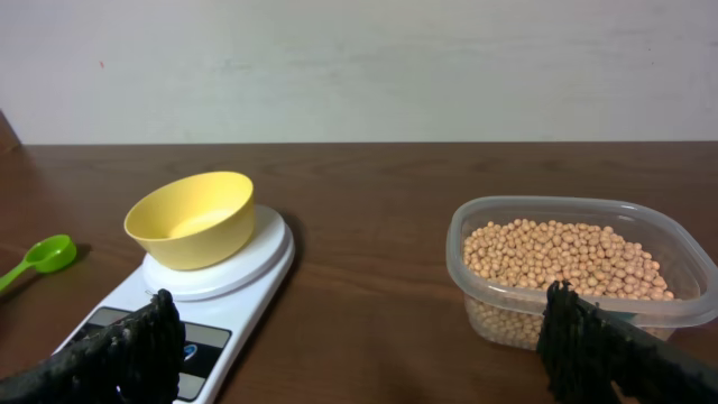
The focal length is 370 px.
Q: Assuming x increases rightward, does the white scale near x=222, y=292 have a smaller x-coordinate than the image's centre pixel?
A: Yes.
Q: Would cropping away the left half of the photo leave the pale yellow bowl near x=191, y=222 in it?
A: No.
